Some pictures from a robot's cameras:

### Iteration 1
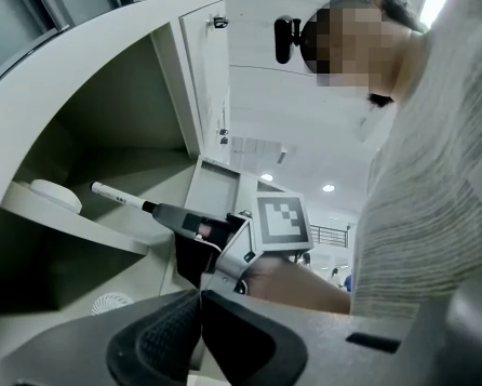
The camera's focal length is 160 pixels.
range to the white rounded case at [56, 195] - 0.098 m

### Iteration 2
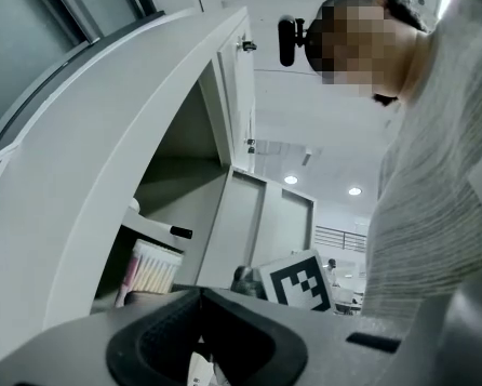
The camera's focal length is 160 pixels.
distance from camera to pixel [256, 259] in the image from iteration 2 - 0.342 m
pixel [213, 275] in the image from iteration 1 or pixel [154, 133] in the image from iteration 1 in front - pixel [213, 275] in the image from iteration 1
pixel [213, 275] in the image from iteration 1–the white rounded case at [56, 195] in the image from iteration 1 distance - 0.188 m
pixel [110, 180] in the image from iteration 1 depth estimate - 0.321 m
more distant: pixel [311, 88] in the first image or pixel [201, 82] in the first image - pixel [311, 88] in the first image
